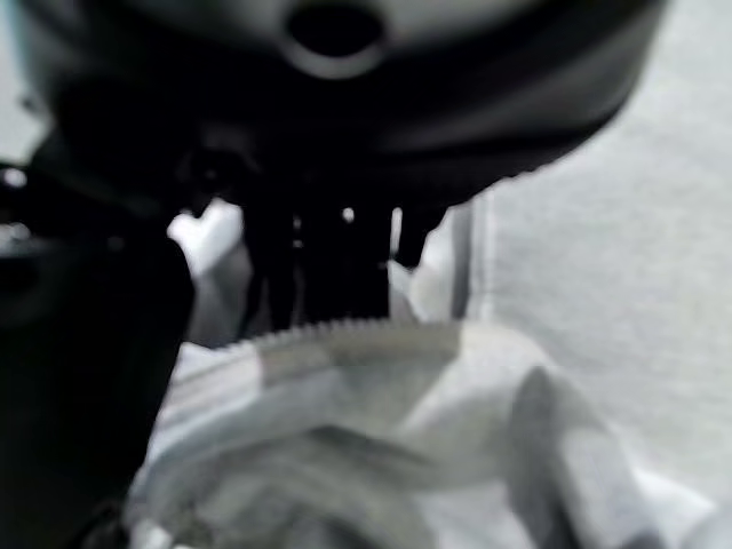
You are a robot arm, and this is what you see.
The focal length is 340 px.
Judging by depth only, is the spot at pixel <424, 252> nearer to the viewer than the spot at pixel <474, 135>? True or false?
False.

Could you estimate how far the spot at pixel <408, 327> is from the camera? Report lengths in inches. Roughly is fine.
Around 4in.

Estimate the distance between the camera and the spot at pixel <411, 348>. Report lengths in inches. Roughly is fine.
Around 4in.

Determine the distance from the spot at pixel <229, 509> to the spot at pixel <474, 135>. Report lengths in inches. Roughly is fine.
Around 5in.

